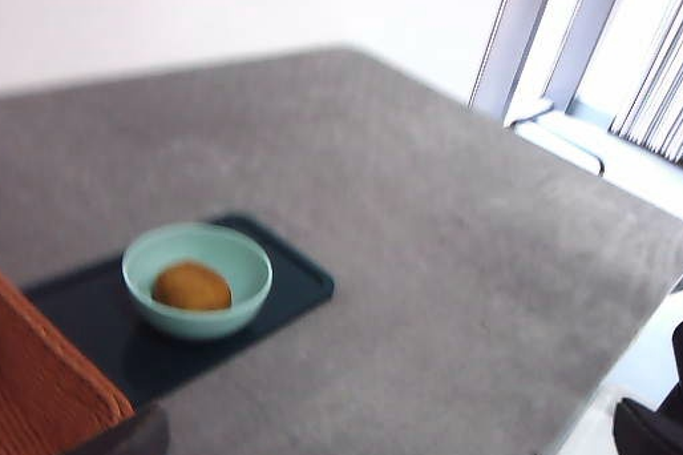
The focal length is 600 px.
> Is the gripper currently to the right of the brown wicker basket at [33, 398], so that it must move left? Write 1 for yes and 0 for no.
1
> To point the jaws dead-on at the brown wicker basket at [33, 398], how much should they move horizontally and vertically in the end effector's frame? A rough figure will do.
Move the gripper 25 centimeters to the left and 16 centimeters down.
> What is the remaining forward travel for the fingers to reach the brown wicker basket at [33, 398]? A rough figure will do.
25 centimeters along the approach axis.
